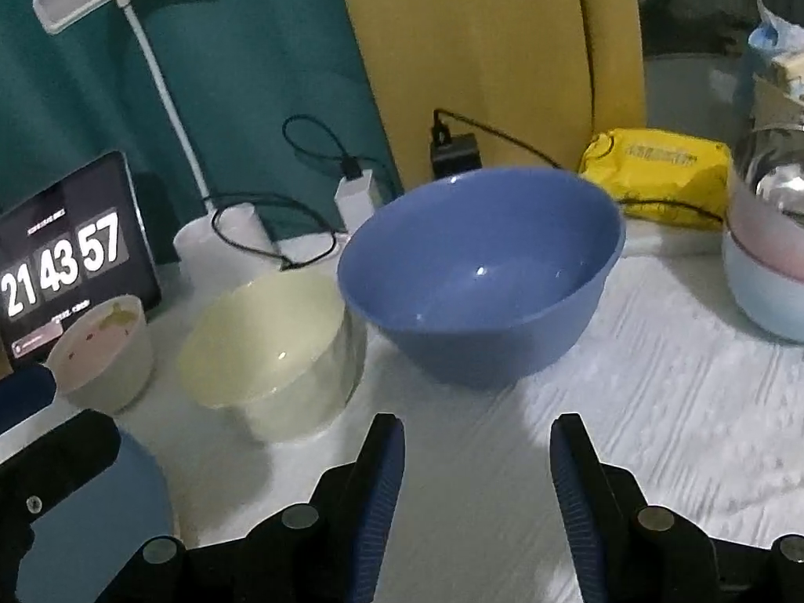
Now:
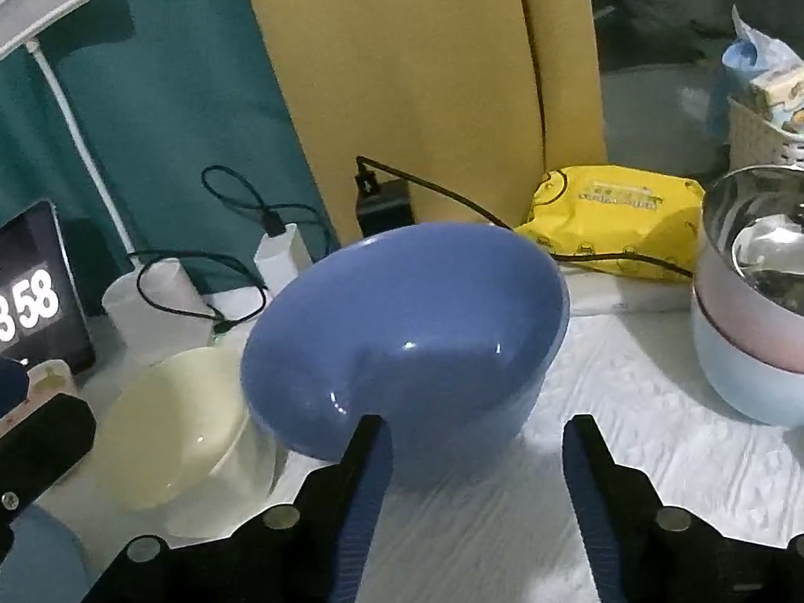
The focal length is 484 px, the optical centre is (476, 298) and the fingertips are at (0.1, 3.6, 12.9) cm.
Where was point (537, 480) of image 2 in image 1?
[593, 386]
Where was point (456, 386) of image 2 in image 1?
[521, 306]
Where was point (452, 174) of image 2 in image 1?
[515, 129]
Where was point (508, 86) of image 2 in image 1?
[562, 57]
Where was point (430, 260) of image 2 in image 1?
[498, 198]
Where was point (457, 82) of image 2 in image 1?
[520, 50]
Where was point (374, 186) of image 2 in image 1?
[447, 137]
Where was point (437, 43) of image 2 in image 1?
[503, 15]
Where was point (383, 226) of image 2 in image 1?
[455, 169]
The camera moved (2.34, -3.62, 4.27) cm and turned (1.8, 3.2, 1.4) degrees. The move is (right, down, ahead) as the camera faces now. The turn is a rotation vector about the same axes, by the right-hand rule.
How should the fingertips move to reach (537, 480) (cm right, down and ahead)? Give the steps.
Same point in image 1: (593, 386)
Lens distortion: too large to triangulate
Depth: about 23.6 cm
Right of the camera: about 3.2 cm
Down from the camera: about 9.4 cm
Offset = (right, down, depth) - fingertips = (3.2, 9.4, 23.6) - (0.1, 3.6, 12.9) = (3.1, 5.8, 10.7) cm
Would closing now pinch that exact spot? no
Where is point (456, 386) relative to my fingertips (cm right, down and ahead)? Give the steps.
Same point in image 1: (521, 306)
Lens distortion: small
Without the rotation = (521, 306) rotated by (-1.8, -3.2, -1.4) degrees = (494, 320)
Parallax in y = 320 - 386 = -66 px
Pixels from centre = 320 - 298 = 22 px
Depth = (focal length * move down - pixels from centre * move ahead) / parallax = (484 * (-3.62) - 22 * 4.27) / (-66) = (-1752.08 - 93.94) / (-66) = -1846.02 / (-66) = 28.0 cm
Right of the camera = (x - centre x) * depth / focal length = (456 - 476) * 28.0 / 484 = -1.2 cm
Down from the camera = (y - centre y) * depth / focal length = (386 - 298) * 28.0 / 484 = 5.1 cm
Offset = (right, down, depth) - fingertips = (-1.2, 5.1, 28.0) - (0.1, 3.6, 12.9) = (-1.3, 1.5, 15.1) cm
Would closing now pinch that exact spot? no
